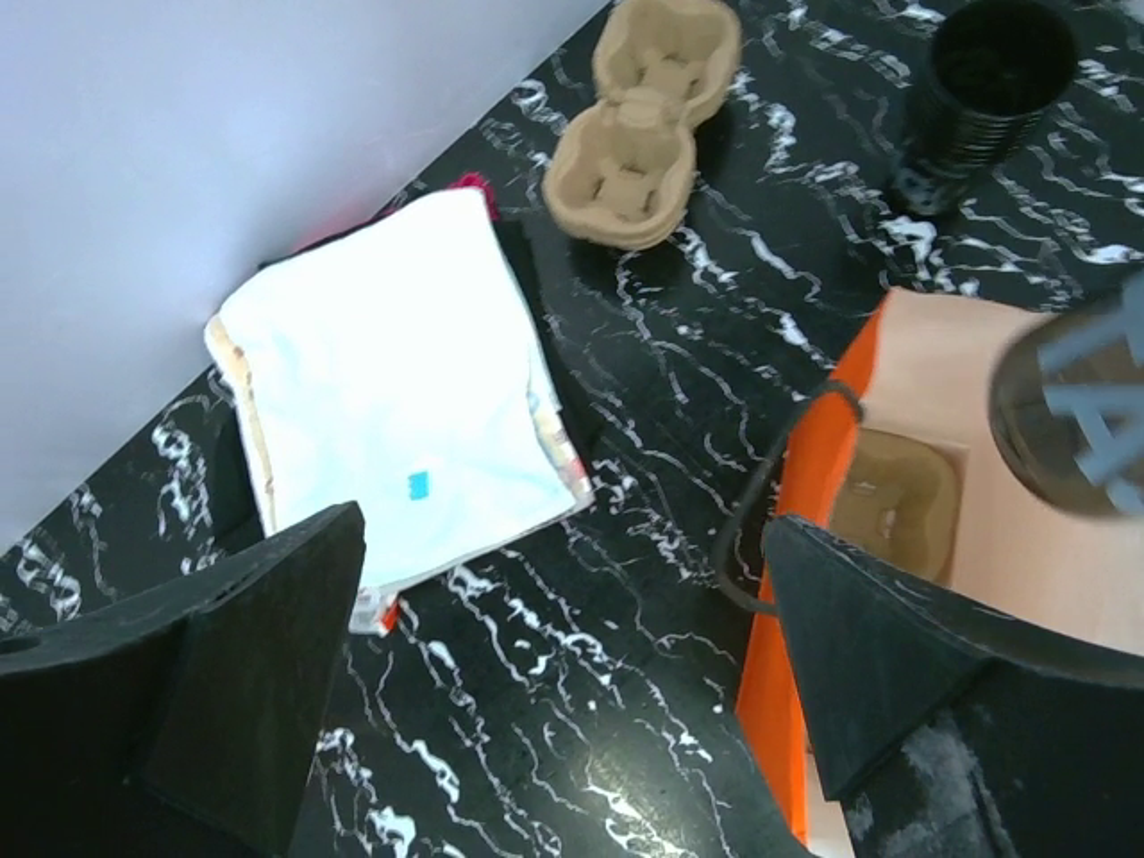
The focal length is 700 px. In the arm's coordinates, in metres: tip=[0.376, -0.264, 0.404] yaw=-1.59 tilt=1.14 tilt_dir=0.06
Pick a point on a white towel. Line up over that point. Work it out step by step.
White towel: pixel (379, 358)
Where the gripper would land: (651, 597)
Error right in the image ≈ -0.206 m
Error up in the image ≈ 0.179 m
Image right, in the arm's axes = (cos(yaw), sin(yaw)) = (cos(-1.59), sin(-1.59)) = (-0.019, -1.000)
Image up, in the arm's axes = (-sin(yaw), cos(yaw)) = (1.000, -0.019)
Move = error right × image right + error up × image up = -0.206 × (-0.019, -1.000) + 0.179 × (1.000, -0.019) = (0.183, 0.203) m
Target = tip + move = (0.376, -0.264) + (0.183, 0.203) = (0.559, -0.061) m
Length of the move = √(0.183² + 0.203²) = 0.273 m
Lined up already (within 0.02 m)? 0.273 ≥ 0.02, so no
